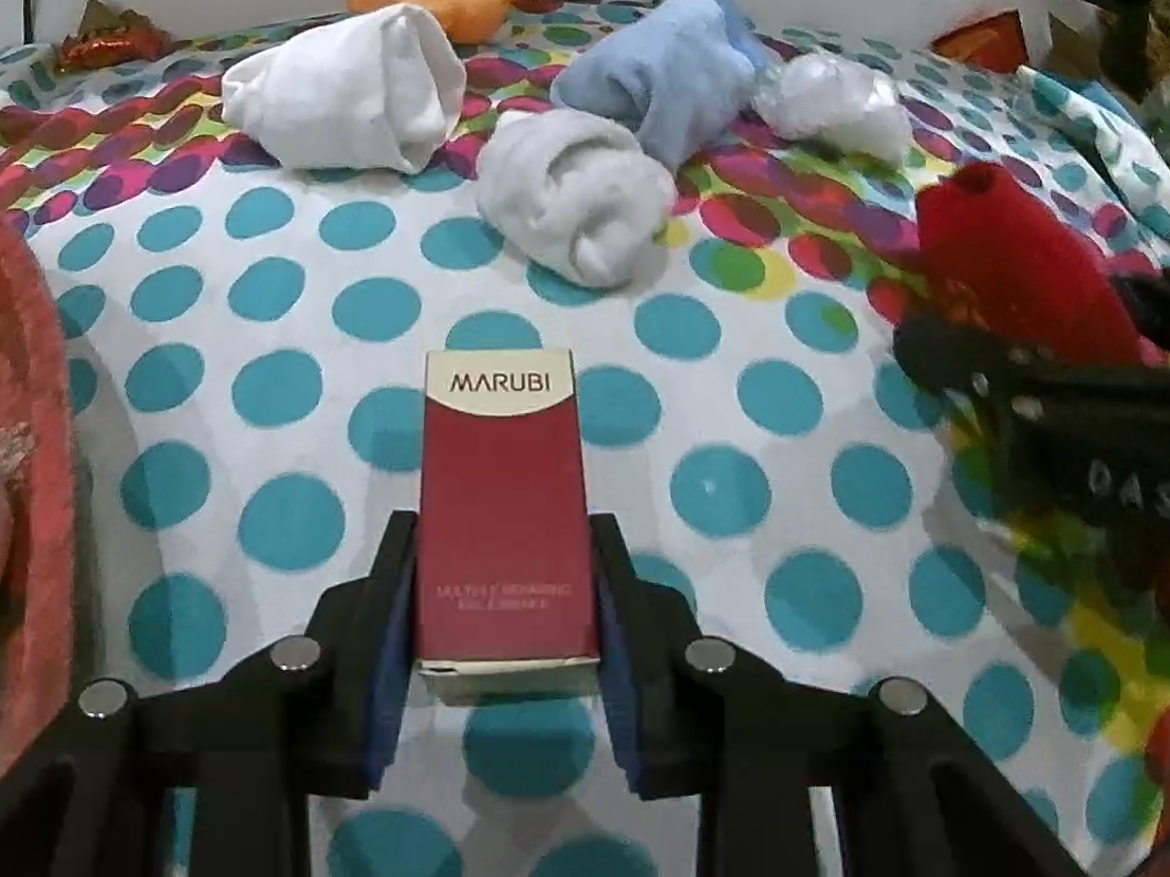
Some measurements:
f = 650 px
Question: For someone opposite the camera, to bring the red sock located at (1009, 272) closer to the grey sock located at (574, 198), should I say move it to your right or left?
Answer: Right

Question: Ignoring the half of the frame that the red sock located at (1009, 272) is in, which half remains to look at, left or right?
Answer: Left

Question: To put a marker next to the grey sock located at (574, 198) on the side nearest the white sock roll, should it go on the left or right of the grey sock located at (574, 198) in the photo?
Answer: Left

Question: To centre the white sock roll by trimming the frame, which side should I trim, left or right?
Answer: Right

